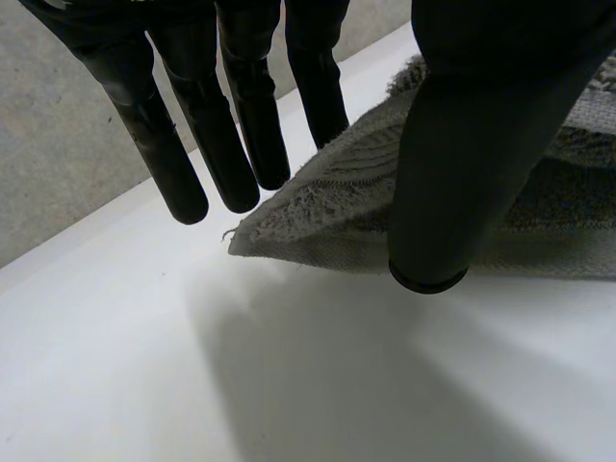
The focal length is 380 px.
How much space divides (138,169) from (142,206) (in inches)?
4.35

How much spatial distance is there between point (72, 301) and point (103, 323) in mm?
78

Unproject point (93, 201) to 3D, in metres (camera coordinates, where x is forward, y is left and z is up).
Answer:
(0.571, 0.327, 0.050)

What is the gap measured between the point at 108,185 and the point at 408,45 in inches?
20.47

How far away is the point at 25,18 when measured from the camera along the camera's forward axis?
478 mm

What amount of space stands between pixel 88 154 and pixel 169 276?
12.88 inches

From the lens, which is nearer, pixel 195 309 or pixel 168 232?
pixel 195 309

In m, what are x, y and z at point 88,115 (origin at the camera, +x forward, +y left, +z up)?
(0.537, 0.316, 0.171)

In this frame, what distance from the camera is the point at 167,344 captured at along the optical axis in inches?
10.69

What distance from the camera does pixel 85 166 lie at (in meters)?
0.554

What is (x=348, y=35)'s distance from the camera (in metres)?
0.681

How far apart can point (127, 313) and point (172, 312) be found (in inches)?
2.08

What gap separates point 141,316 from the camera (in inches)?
12.20

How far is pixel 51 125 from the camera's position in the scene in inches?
20.52

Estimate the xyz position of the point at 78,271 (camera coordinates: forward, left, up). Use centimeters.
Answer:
(42.2, 25.9, -4.2)

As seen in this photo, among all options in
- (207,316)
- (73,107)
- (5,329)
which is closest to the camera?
(207,316)

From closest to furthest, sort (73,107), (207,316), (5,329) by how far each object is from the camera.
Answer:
(207,316) → (5,329) → (73,107)

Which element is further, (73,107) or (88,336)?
(73,107)

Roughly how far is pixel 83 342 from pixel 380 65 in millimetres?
529

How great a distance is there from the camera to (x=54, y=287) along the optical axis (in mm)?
415

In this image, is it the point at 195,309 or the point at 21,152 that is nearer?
the point at 195,309

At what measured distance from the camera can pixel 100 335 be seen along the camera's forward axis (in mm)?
312

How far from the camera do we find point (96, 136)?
54.9cm
